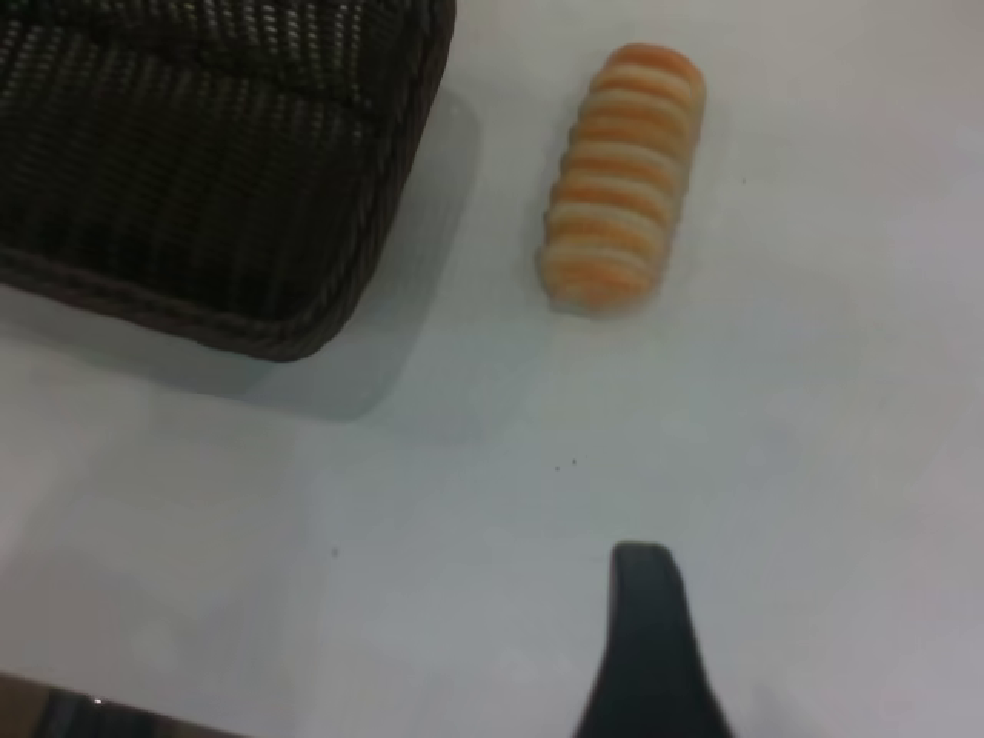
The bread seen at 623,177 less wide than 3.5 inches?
yes
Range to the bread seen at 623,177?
About 45 centimetres from the camera.
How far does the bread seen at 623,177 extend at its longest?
Around 14 centimetres, longest side.
